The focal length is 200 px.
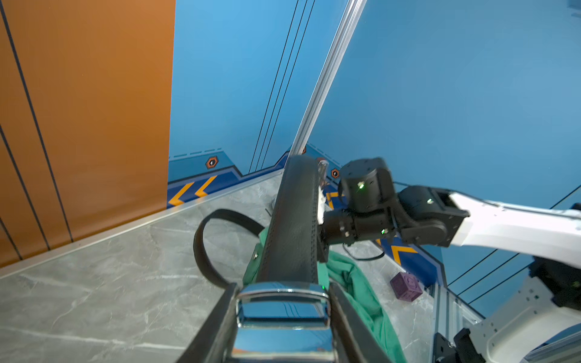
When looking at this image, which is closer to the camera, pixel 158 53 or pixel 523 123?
pixel 158 53

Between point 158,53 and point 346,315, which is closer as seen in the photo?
point 346,315

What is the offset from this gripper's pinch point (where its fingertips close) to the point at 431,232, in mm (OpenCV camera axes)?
(204, 21, 186)

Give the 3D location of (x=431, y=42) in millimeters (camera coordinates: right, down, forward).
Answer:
(453, -390, 624)

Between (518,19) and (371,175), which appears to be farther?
(518,19)

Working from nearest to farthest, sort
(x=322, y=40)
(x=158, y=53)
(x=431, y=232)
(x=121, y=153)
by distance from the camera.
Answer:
1. (x=431, y=232)
2. (x=158, y=53)
3. (x=121, y=153)
4. (x=322, y=40)

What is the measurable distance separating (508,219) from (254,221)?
56.5cm

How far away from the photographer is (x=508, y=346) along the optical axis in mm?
374

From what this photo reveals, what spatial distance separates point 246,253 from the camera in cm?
56.7

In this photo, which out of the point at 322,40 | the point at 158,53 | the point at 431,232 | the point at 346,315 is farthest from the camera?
the point at 322,40

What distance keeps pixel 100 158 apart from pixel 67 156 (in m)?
0.047

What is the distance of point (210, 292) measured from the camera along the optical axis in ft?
1.514

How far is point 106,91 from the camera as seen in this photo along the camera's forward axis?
35.6 cm

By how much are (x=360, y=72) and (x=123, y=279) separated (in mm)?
909

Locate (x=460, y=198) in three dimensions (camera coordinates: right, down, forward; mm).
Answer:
(267, 30, 309)

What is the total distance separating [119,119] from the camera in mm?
395

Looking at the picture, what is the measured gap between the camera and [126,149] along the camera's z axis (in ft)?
1.422

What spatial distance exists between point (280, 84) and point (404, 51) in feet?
1.377

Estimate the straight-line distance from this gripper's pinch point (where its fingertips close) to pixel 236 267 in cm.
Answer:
48.0

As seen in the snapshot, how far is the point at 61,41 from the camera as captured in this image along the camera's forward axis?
0.288 meters

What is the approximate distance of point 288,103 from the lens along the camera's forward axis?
2.551 feet

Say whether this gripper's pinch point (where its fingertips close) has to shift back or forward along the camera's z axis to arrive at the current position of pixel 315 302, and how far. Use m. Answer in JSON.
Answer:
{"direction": "back", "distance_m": 0.020}

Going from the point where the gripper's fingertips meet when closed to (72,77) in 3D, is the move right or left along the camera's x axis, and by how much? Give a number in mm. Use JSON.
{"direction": "left", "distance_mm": 330}

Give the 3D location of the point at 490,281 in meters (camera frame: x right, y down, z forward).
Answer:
(0.675, 0.318, 0.666)

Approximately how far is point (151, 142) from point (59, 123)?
0.149 metres

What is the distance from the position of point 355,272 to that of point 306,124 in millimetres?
598

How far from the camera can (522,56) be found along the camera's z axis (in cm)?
52.3
